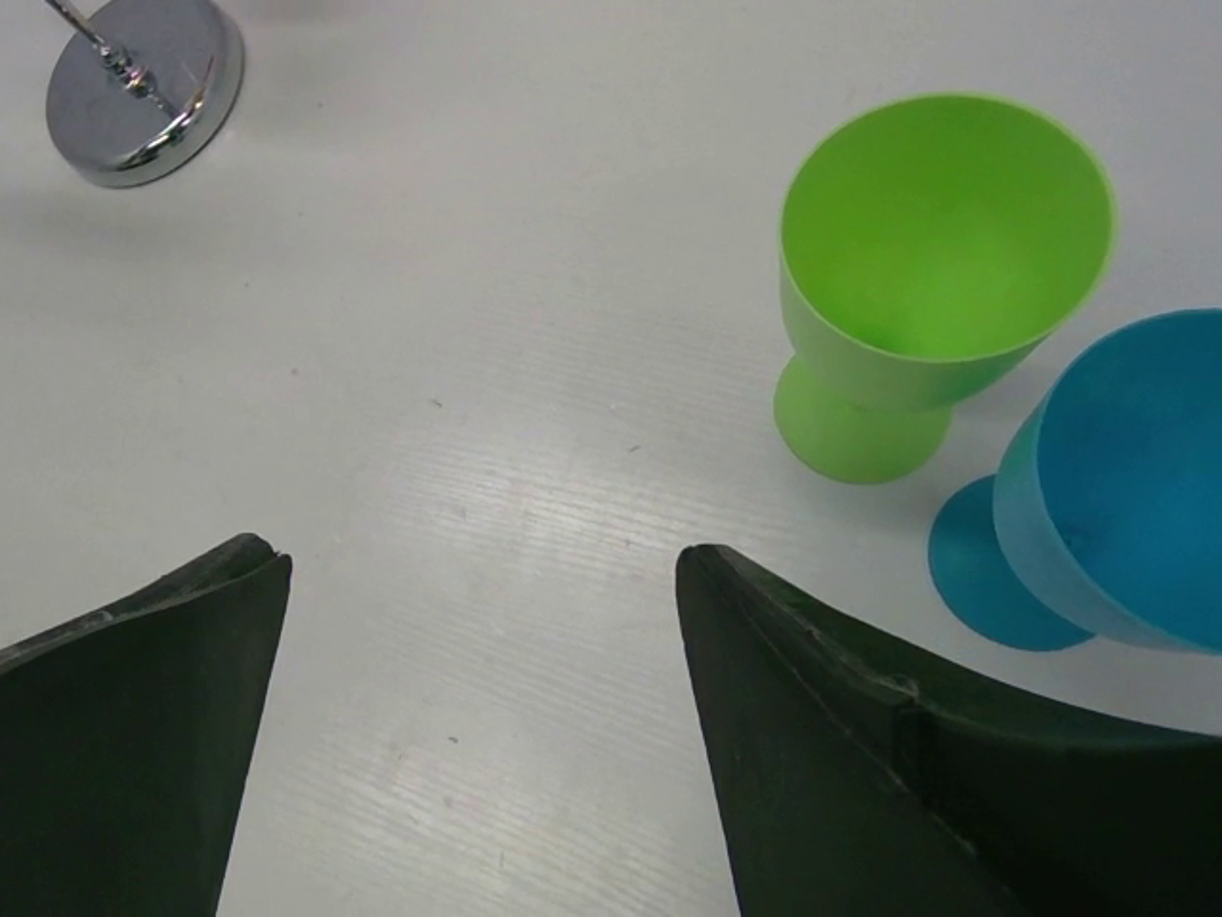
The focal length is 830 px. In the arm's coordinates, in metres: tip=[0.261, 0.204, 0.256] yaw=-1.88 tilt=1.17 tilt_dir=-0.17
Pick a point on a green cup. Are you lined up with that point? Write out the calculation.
Green cup: at (946, 220)
Going straight down, the gripper lands at: (649, 638)
Offset right in the picture ≈ 0.115 m
Offset up in the picture ≈ 0.123 m
Picture right, in the arm's axes = (cos(yaw), sin(yaw)) = (cos(-1.88), sin(-1.88)) = (-0.304, -0.953)
Picture up, in the arm's axes = (-sin(yaw), cos(yaw)) = (0.953, -0.304)
Move = offset right · picture right + offset up · picture up = 0.115 · (-0.304, -0.953) + 0.123 · (0.953, -0.304) = (0.082, -0.147) m
Goal = tip + move = (0.261, 0.204) + (0.082, -0.147) = (0.343, 0.057) m
Length of the move = √(0.082² + (-0.147)²) = 0.168 m
Lined up (within 0.02 m)? 0.168 ≥ 0.02, so no
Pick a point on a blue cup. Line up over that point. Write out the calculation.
Blue cup: at (1125, 539)
Going straight down, the gripper lands at: (649, 638)
Offset right in the picture ≈ 0.172 m
Offset up in the picture ≈ 0.028 m
Picture right, in the arm's axes = (cos(yaw), sin(yaw)) = (cos(-1.88), sin(-1.88)) = (-0.304, -0.953)
Picture up, in the arm's axes = (-sin(yaw), cos(yaw)) = (0.953, -0.304)
Move = offset right · picture right + offset up · picture up = 0.172 · (-0.304, -0.953) + 0.028 · (0.953, -0.304) = (-0.026, -0.172) m
Goal = tip + move = (0.261, 0.204) + (-0.026, -0.172) = (0.235, 0.032) m
Length of the move = √((-0.026)² + (-0.172)²) = 0.174 m
Already lined up (within 0.02 m)? 0.174 ≥ 0.02, so no
